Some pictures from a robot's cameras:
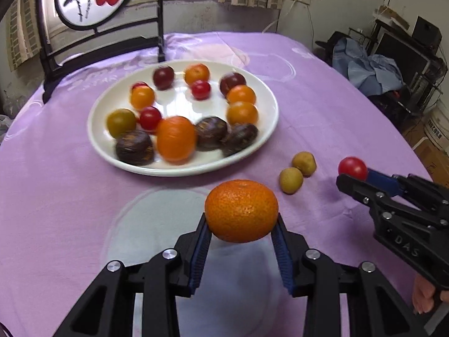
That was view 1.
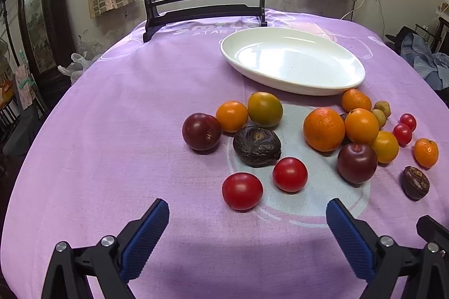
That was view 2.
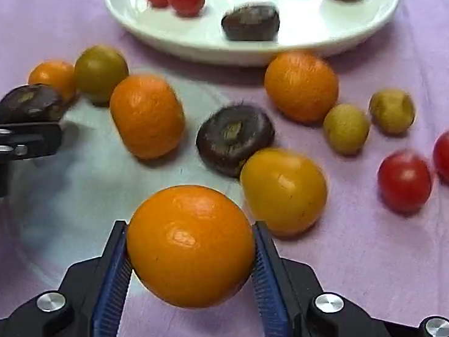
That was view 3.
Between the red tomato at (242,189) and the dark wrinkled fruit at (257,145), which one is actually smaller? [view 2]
The red tomato
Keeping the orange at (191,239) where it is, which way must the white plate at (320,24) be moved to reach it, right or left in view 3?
Left
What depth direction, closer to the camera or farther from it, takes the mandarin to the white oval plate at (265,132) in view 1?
Farther
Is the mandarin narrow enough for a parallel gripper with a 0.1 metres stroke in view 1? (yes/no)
Yes
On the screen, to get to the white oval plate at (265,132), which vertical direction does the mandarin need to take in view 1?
Up
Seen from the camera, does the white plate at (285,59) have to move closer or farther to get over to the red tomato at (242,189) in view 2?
Closer
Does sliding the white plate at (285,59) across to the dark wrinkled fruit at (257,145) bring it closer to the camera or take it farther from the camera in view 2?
Closer
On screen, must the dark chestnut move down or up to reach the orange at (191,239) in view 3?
Down
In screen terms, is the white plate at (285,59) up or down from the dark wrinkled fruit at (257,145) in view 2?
Up
